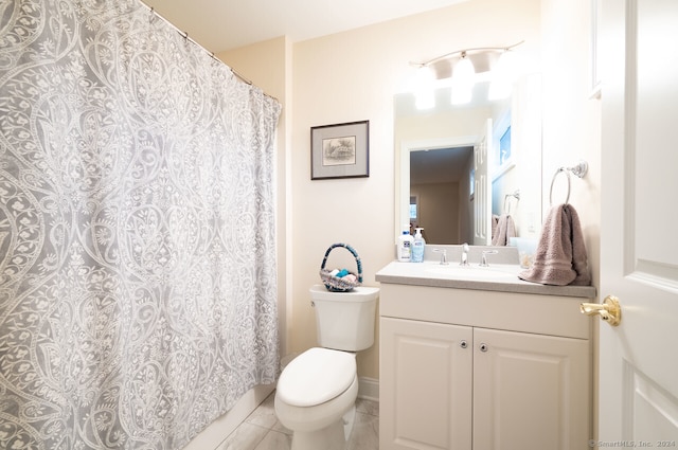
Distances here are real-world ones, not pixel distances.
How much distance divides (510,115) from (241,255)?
174 cm

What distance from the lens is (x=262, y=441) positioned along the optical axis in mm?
1411

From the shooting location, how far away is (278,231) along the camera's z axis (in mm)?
1901

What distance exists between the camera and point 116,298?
891mm

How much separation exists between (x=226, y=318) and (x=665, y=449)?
1.47 meters

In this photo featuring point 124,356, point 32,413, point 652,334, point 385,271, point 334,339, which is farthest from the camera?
point 334,339

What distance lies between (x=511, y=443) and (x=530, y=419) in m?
0.12

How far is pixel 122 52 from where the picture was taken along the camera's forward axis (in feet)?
3.03

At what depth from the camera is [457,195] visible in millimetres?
1674

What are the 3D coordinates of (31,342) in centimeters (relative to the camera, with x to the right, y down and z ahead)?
(-82, 31, 71)

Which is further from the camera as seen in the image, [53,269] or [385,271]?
[385,271]

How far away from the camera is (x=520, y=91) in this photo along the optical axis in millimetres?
1513

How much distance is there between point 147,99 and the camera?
39.8 inches

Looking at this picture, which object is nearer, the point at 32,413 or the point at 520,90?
the point at 32,413

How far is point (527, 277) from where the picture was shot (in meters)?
1.06

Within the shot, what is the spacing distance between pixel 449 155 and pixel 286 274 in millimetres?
1336

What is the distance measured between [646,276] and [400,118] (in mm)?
1441

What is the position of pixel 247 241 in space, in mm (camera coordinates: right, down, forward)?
(-530, 98, 1544)

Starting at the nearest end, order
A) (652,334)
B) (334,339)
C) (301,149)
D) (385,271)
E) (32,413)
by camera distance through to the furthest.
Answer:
(652,334) < (32,413) < (385,271) < (334,339) < (301,149)

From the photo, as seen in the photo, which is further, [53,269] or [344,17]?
[344,17]

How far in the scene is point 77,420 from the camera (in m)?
0.81

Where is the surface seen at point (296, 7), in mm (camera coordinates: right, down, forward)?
(-262, -1328, 1632)

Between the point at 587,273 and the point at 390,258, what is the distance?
96cm
